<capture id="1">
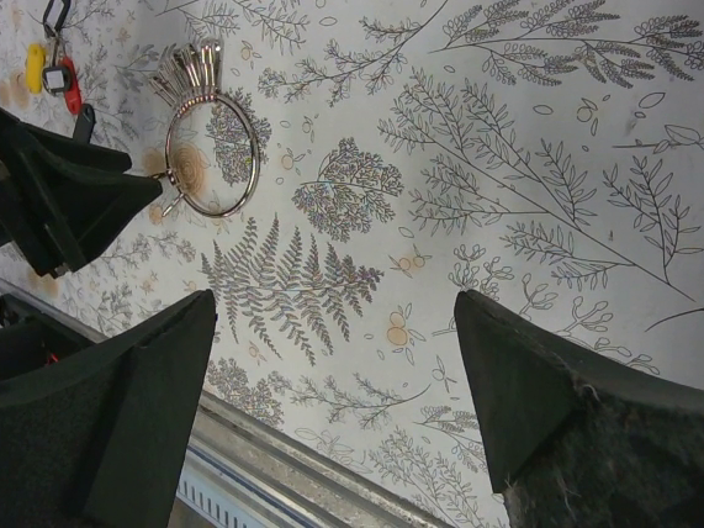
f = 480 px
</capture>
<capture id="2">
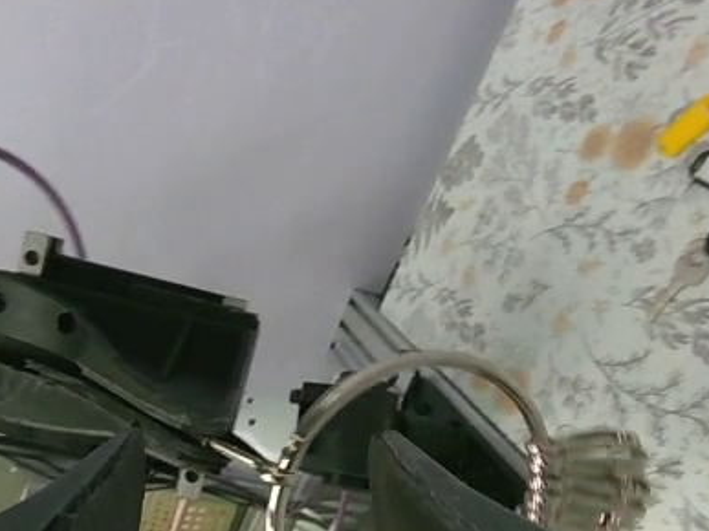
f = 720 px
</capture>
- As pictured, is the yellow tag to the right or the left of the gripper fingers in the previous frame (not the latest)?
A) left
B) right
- A
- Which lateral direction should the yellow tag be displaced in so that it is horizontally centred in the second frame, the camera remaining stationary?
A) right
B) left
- B
